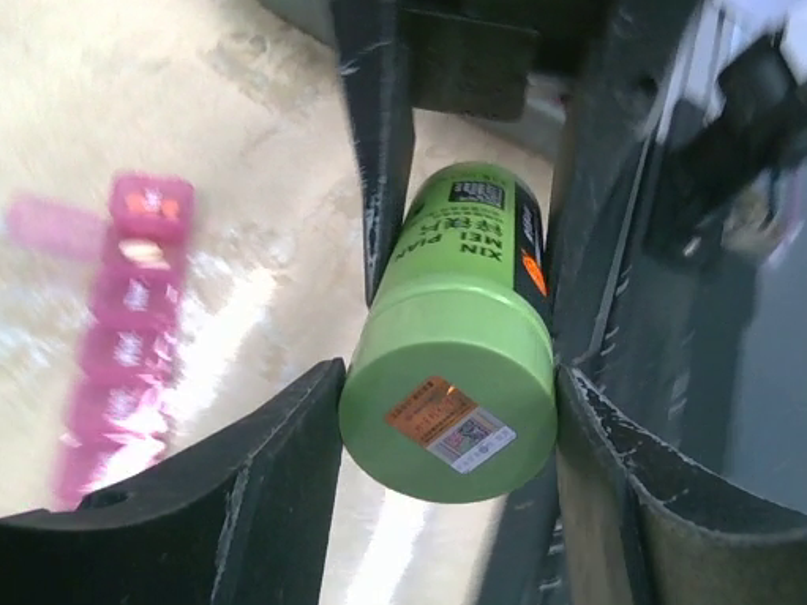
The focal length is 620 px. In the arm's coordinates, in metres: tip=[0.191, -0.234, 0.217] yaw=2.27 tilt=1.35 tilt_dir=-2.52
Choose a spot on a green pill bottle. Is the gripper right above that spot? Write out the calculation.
Green pill bottle: pixel (447, 402)
Spot straight below the gripper: (449, 381)
Gap right in the image ≈ -0.005 m
Gap up in the image ≈ -0.010 m
Image right, in the arm's axes = (cos(yaw), sin(yaw)) = (cos(2.27), sin(2.27)) = (-0.644, 0.765)
Image up, in the arm's axes = (-sin(yaw), cos(yaw)) = (-0.765, -0.644)
Move = gap right × image right + gap up × image up = -0.005 × (-0.644, 0.765) + (-0.010) × (-0.765, -0.644) = (0.011, 0.003) m
New position = tip + move = (0.191, -0.234) + (0.011, 0.003) = (0.202, -0.231) m
Length of the move = √(0.011² + 0.003²) = 0.011 m
Lined up (within 0.02 m)? 0.011 < 0.02, so yes
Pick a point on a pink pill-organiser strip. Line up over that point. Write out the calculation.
Pink pill-organiser strip: pixel (117, 425)
Spot straight below the gripper: (449, 381)
Gap right in the image ≈ -0.104 m
Gap up in the image ≈ 0.024 m, after correcting for the viewing angle (in raw pixels, the point is below the landing spot)
Image right, in the arm's axes = (cos(yaw), sin(yaw)) = (cos(2.27), sin(2.27)) = (-0.644, 0.765)
Image up, in the arm's axes = (-sin(yaw), cos(yaw)) = (-0.765, -0.644)
Move = gap right × image right + gap up × image up = -0.104 × (-0.644, 0.765) + 0.024 × (-0.765, -0.644) = (0.049, -0.095) m
New position = tip + move = (0.191, -0.234) + (0.049, -0.095) = (0.240, -0.329) m
Length of the move = √(0.049² + (-0.095)²) = 0.107 m
Lined up before the move (within 0.02 m)? 0.107 ≥ 0.02, so no
